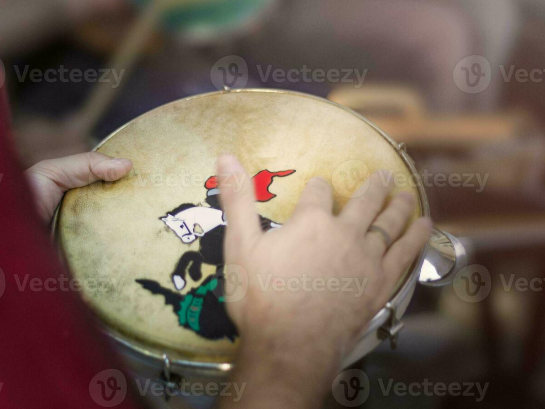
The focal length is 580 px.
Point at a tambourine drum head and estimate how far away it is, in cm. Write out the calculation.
Location: (183, 214)
Edge pixels: (84, 297), (339, 106)
Size in pixels = sqrt((339 - 84)^2 + (297 - 106)^2) = 319 px
Actual size: about 21.5 cm
Depth = focal length * actual size / size in pixels = 580 * 21.5 / 319 = 39.1 cm
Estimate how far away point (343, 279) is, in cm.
32.7
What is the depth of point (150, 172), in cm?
41.0
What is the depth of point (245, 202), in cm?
34.9
